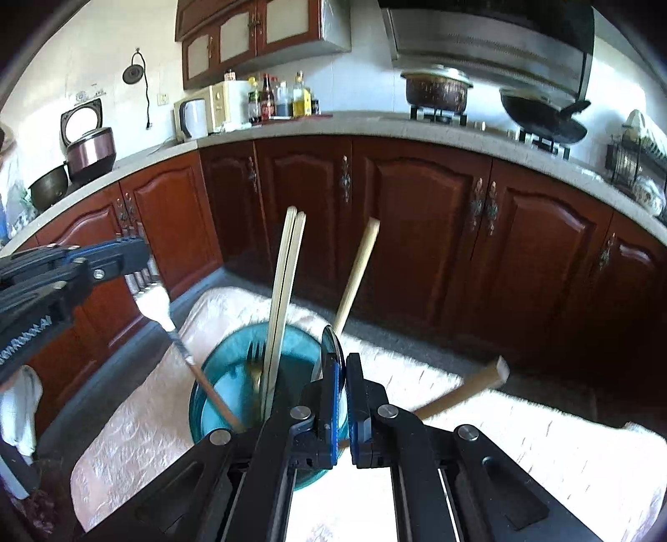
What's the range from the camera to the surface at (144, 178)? 77.4 centimetres
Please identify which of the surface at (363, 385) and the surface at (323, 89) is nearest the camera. The surface at (363, 385)
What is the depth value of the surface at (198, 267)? 122.9 centimetres
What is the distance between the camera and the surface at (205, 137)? 88.4 centimetres
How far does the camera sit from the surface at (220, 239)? 126.1 centimetres
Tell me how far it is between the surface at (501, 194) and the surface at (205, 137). 116.8 centimetres
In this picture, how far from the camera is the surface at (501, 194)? 53.8 centimetres
